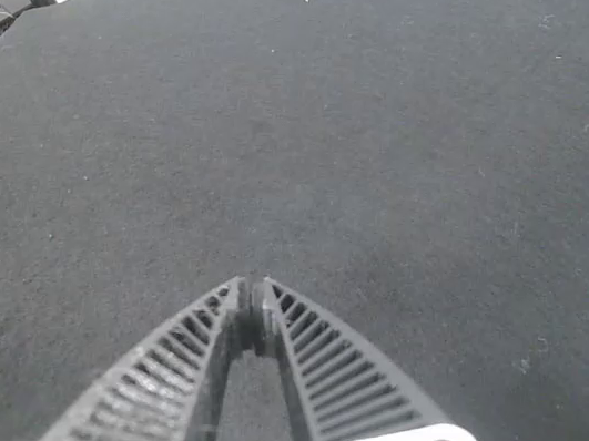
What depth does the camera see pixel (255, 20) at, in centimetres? 33.2 centimetres
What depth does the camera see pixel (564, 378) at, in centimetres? 16.2 centimetres
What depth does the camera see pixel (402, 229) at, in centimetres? 21.1 centimetres
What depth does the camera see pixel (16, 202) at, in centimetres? 28.7 centimetres
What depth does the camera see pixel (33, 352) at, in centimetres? 22.5 centimetres
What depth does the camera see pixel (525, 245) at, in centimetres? 19.2 centimetres
